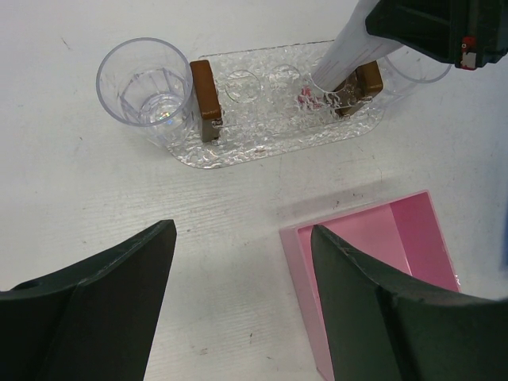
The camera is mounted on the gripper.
Prompt: Which way is the pink box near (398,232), left or right of the gripper jaws? Tell me briefly.
Response: Hmm, right.

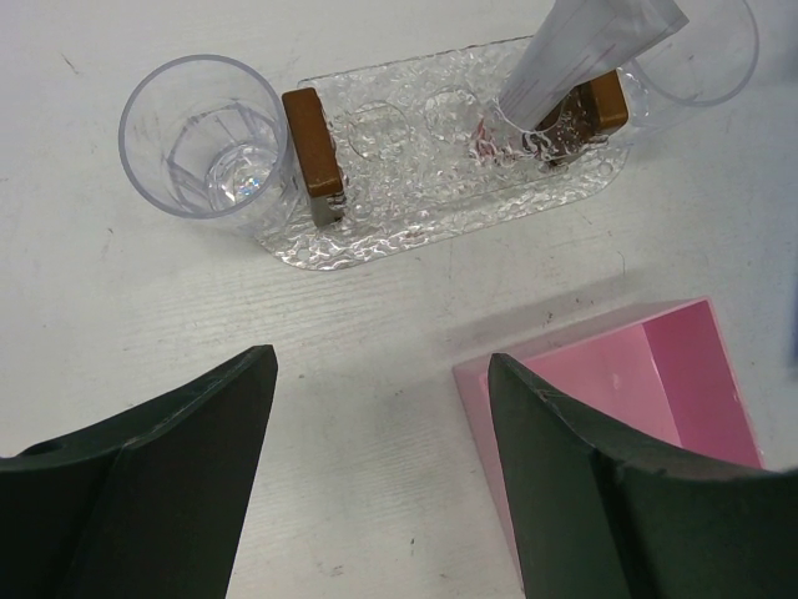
Prompt: Which way is the pink box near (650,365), left or right of the gripper jaws? Tell me briefly.
Response: Hmm, right.

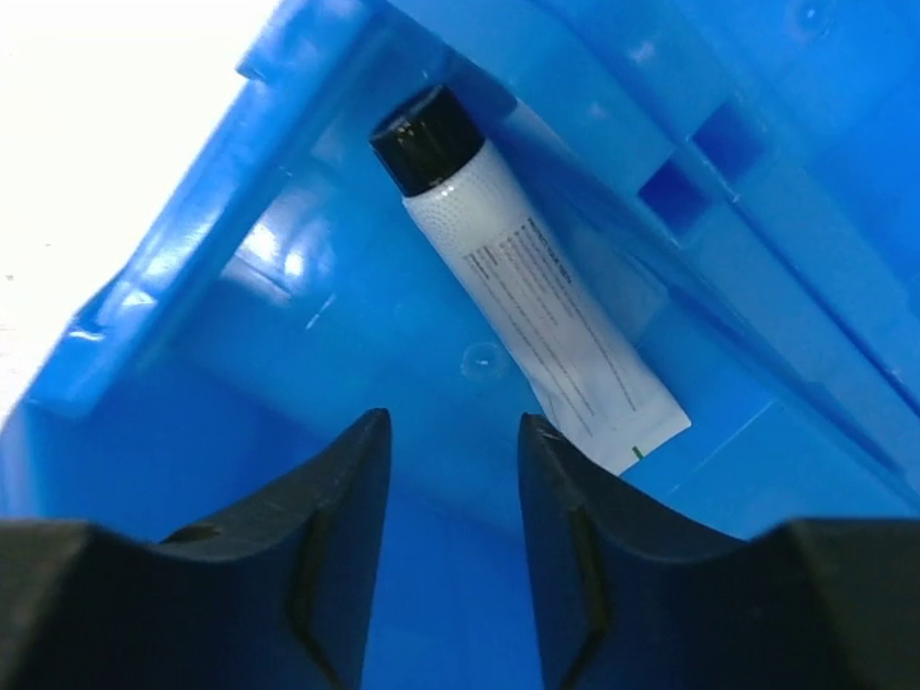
Prompt: Which way is the blue bin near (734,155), left or right of the gripper jaws? Tell me briefly.
Response: Hmm, right.

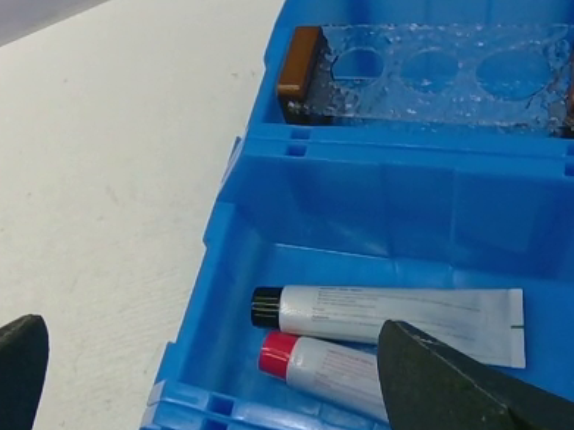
Prompt: Which way is the blue bin near (562,220), left or right of the gripper jaws? Tell me briefly.
Response: Hmm, right.

